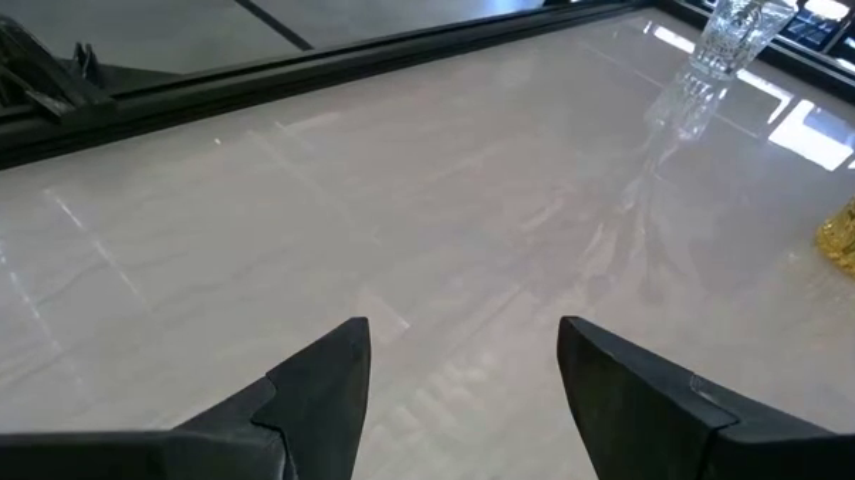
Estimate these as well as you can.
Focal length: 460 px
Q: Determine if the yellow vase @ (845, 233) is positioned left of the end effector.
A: no
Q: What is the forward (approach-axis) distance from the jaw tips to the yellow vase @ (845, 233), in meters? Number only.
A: 0.196
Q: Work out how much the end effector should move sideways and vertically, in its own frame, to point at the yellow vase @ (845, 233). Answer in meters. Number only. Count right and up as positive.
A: (0.272, -0.032)
